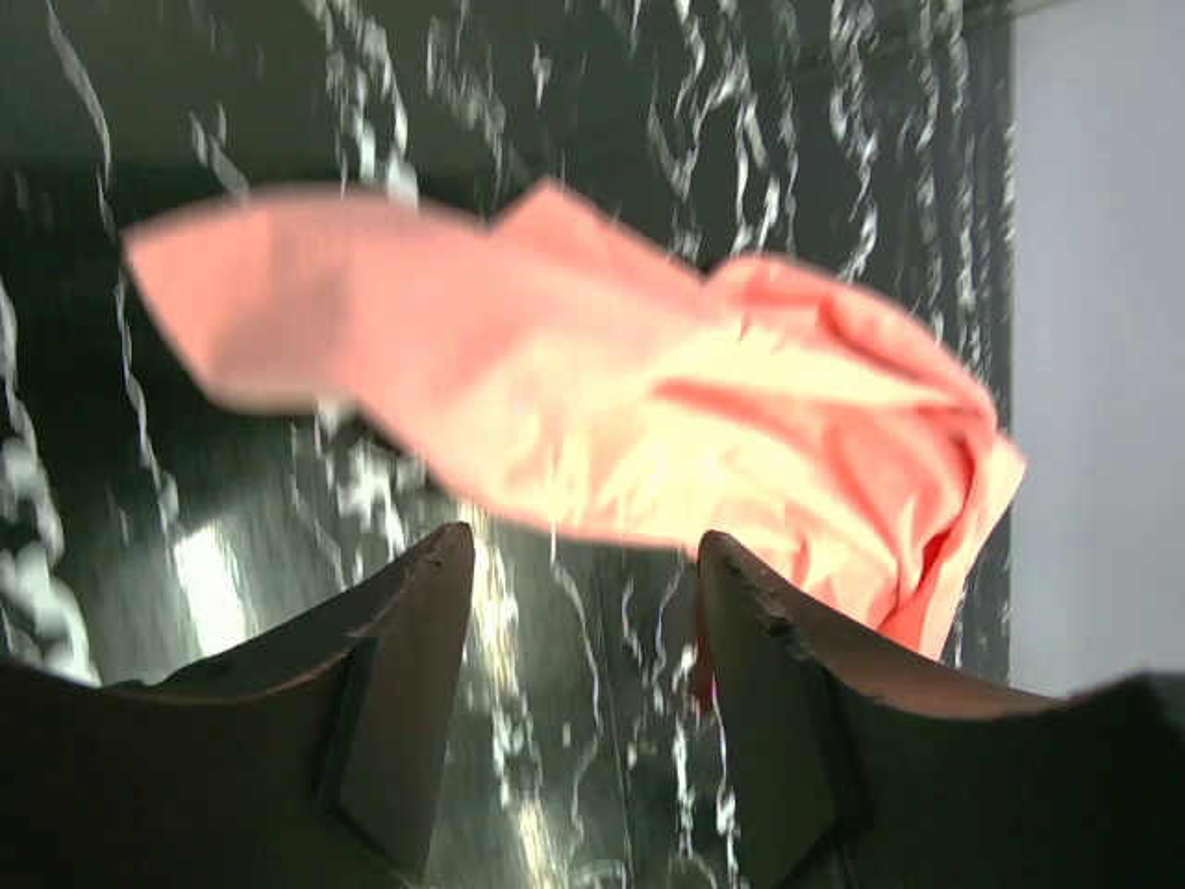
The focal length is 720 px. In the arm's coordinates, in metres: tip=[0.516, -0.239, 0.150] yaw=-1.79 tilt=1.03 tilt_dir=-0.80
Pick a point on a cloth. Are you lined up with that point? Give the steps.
Cloth: at (598, 389)
Spot straight below the gripper: (333, 485)
Offset right in the image ≈ 0.076 m
Offset up in the image ≈ 0.033 m
Image right, in the arm's axes = (cos(yaw), sin(yaw)) = (cos(-1.79), sin(-1.79)) = (-0.217, -0.976)
Image up, in the arm's axes = (-sin(yaw), cos(yaw)) = (0.976, -0.217)
Move = offset right * image right + offset up * image up = 0.076 * (-0.217, -0.976) + 0.033 * (0.976, -0.217) = (0.016, -0.081) m
Goal = tip + move = (0.516, -0.239) + (0.016, -0.081) = (0.532, -0.320) m
Length of the move = sqrt(0.016^2 + (-0.081)^2) = 0.083 m
Lined up (within 0.02 m)? 0.083 >= 0.02, so no
